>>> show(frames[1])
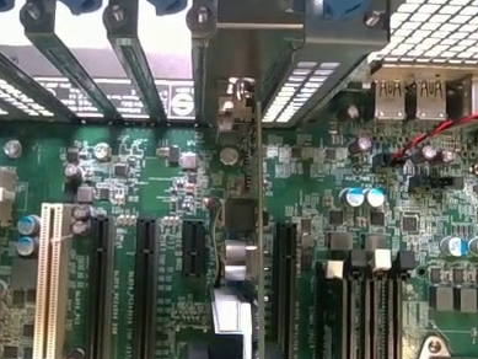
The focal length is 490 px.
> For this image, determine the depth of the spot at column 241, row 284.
6.9 in
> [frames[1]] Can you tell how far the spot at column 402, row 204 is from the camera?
9.0 in
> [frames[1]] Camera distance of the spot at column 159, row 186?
8.7 in
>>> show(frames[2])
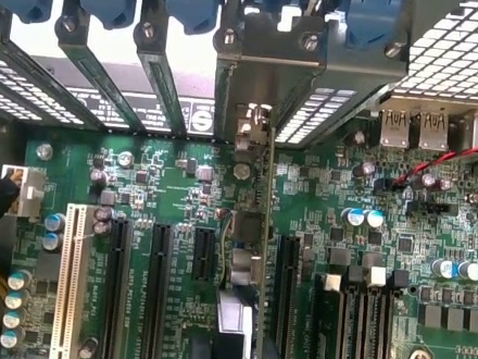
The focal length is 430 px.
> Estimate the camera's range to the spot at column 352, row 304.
8.2 in
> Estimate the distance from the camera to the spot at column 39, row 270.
7.9 in
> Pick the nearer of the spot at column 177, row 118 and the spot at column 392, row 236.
The spot at column 177, row 118
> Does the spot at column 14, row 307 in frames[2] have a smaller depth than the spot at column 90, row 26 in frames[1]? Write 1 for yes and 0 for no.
0
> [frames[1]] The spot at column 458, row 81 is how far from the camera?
8.4 in
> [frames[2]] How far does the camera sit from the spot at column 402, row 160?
8.7 in
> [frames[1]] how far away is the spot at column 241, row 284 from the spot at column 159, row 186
2.7 in
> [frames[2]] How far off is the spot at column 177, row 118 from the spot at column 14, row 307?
4.7 in
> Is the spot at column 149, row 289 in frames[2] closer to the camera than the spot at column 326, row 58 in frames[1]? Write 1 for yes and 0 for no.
0
